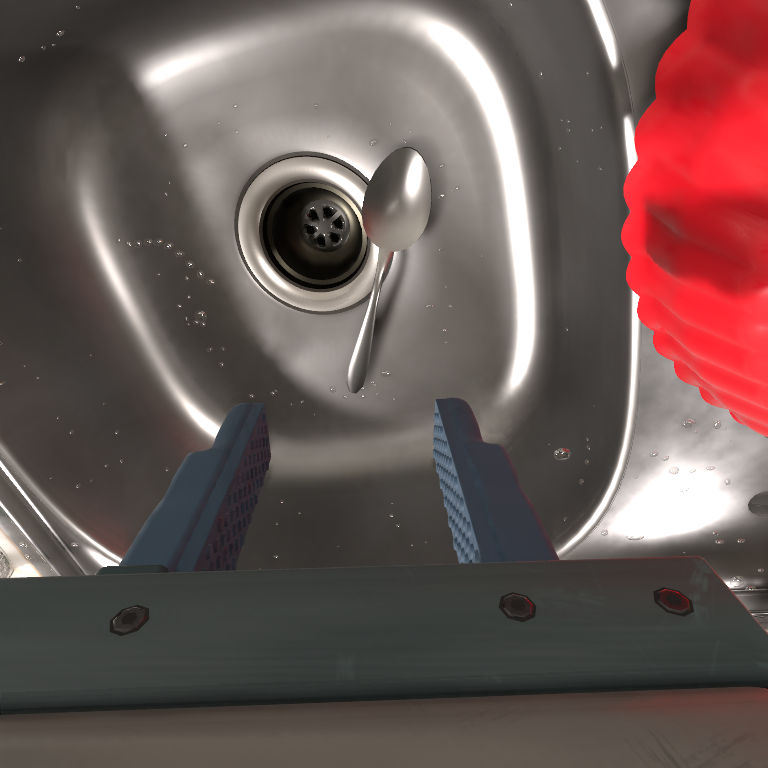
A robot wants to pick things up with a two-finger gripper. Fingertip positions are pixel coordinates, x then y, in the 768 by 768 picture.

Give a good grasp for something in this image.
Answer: [[355, 281], [399, 288]]

